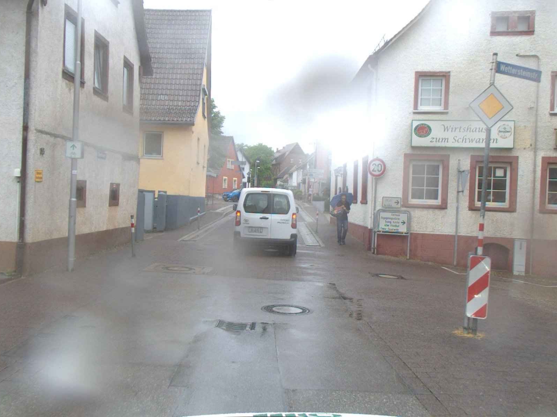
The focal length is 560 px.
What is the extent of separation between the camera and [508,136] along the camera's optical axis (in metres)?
17.1

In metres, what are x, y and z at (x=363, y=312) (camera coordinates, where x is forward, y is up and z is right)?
(7.61, -1.33, 1.14)

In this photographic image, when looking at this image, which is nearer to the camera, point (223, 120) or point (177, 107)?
point (177, 107)

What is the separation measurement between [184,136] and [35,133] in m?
16.0

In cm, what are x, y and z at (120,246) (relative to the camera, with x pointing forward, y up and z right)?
(1300, -85, -368)

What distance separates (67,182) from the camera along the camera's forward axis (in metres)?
11.3

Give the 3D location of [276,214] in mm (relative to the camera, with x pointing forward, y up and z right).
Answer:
(15063, -152, -63)

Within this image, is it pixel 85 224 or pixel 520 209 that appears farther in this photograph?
pixel 520 209

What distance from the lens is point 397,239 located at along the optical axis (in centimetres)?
750

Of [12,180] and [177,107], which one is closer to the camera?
[12,180]

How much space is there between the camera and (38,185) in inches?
392

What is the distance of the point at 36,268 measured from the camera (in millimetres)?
10093

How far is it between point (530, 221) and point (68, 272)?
1331cm

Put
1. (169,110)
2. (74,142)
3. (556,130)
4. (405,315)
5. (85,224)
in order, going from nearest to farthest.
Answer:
(405,315), (74,142), (85,224), (556,130), (169,110)

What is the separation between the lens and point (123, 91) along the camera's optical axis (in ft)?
49.2

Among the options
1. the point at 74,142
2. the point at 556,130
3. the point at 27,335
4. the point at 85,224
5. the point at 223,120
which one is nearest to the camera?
the point at 27,335

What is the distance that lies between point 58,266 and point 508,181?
1312 centimetres

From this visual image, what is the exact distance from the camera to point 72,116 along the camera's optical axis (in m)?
11.5

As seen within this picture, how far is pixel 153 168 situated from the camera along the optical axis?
84.6 feet

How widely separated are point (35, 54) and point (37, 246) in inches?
129

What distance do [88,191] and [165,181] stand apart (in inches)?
526

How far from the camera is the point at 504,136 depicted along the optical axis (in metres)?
17.1

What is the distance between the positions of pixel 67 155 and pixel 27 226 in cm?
167
